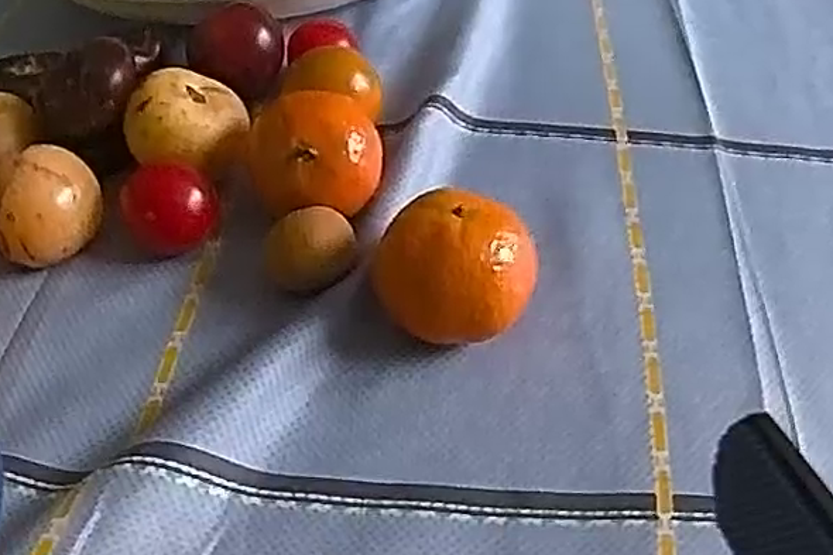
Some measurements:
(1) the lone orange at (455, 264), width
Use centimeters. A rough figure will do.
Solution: 5 centimeters
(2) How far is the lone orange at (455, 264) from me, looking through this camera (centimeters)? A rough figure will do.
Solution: 25 centimeters
